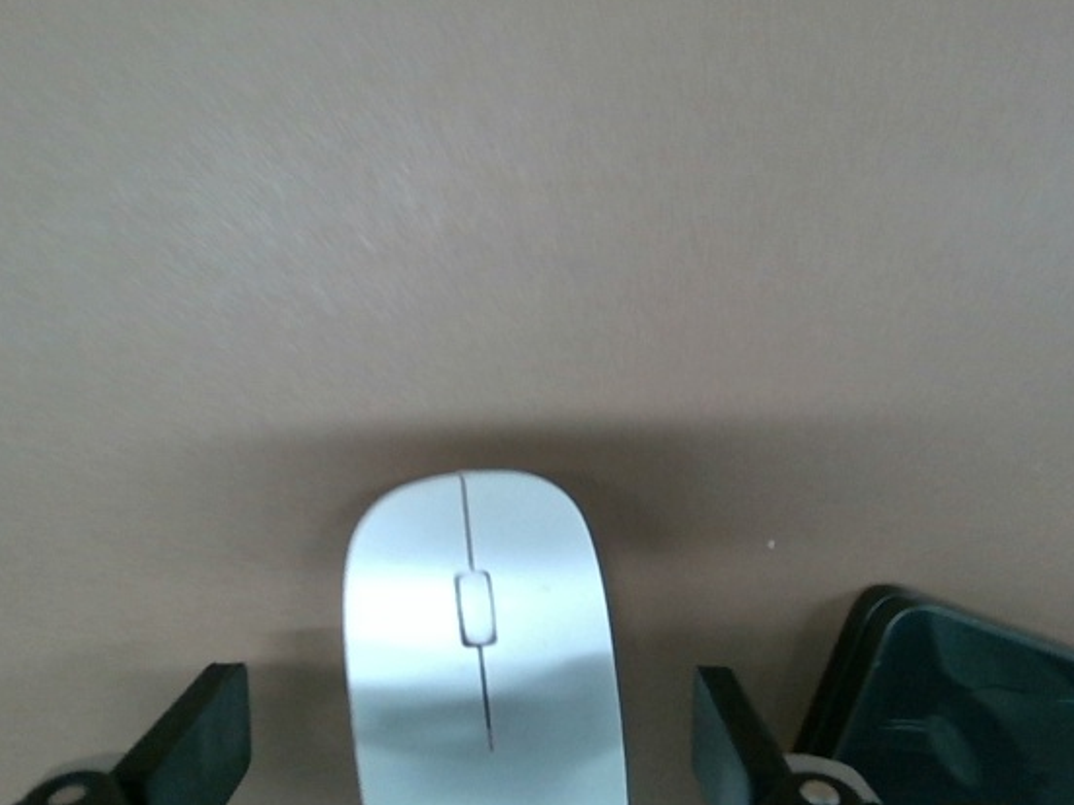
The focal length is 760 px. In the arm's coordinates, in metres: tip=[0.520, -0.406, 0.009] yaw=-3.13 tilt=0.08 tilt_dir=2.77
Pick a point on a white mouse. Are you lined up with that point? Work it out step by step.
White mouse: at (481, 683)
Where the gripper would land: (472, 684)
Error right in the image ≈ 0.002 m
Error up in the image ≈ 0.001 m
Image right, in the arm's axes = (cos(yaw), sin(yaw)) = (cos(-3.13), sin(-3.13)) = (-1.000, -0.012)
Image up, in the arm's axes = (-sin(yaw), cos(yaw)) = (0.012, -1.000)
Move = error right × image right + error up × image up = 0.002 × (-1.000, -0.012) + 0.001 × (0.012, -1.000) = (-0.002, -0.001) m
Target = tip + move = (0.520, -0.406) + (-0.002, -0.001) = (0.518, -0.407) m
Distance to move = √((-0.002)² + (-0.001)²) = 0.002 m
Lined up (within 0.02 m)? 0.002 < 0.02, so yes
